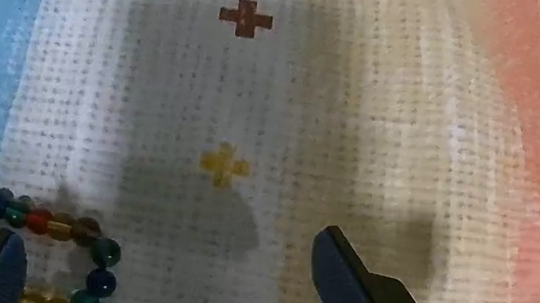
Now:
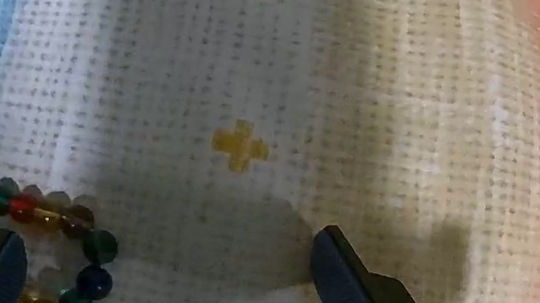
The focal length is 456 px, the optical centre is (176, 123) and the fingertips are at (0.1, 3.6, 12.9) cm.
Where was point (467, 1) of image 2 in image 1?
[427, 32]
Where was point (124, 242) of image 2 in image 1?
[126, 248]
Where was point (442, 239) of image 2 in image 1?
[405, 244]
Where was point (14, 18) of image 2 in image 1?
[28, 56]
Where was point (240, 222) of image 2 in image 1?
[225, 230]
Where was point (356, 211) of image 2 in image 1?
[326, 220]
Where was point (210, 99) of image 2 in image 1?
[199, 126]
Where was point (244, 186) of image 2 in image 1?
[228, 199]
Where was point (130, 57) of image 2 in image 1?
[129, 91]
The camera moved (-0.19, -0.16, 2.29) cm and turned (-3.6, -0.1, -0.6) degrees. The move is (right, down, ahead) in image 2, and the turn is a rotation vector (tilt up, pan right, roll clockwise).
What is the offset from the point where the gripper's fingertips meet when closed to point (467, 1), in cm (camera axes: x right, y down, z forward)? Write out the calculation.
Match in image 1: (427, 32)
Lens distortion: too large to triangulate
Depth ≈ 13.5 cm
Right of the camera ≈ 10.4 cm
Down from the camera ≈ -4.4 cm
Offset = (right, down, depth) − fingertips = (10.4, -4.4, 13.5) − (0.1, 3.6, 12.9) = (10.3, -8.0, 0.6) cm
Would the fingertips close on that exact spot? no
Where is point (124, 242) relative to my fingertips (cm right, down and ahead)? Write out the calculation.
Match in image 1: (126, 248)
Lens distortion: small
With the camera's turn undone = (126, 248) rotated by (3.6, 0.1, 0.6) degrees = (126, 217)
Parallax in y = 217 − 242 = -25 px
Pixels from centre = 217 − 123 = 94 px
Depth = (focal length × move down − pixels from centre × move ahead) / parallax = (456 × (-0.16) − 94 × 2.29) / (-25) = (-72.96 − 215.26) / (-25) = -288.22 / (-25) = 11.5 cm
Right of the camera = (x − centre x) × depth / focal length = (124 − 176) × 11.5 / 456 = -1.3 cm
Down from the camera = (y − centre y) × depth / focal length = (242 − 123) × 11.5 / 456 = 3.0 cm
Offset = (right, down, depth) − fingertips = (-1.3, 3.0, 11.5) − (0.1, 3.6, 12.9) = (-1.4, -0.6, -1.4) cm
Would the fingertips close on that exact spot? yes
